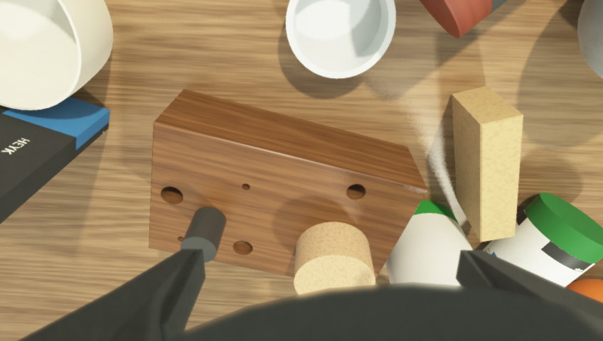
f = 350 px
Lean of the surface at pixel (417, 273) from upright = 0 degrees
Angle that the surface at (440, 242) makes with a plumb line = 0 degrees
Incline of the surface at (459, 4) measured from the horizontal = 20 degrees
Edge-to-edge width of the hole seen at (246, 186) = 5 mm
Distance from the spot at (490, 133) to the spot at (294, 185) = 108 mm
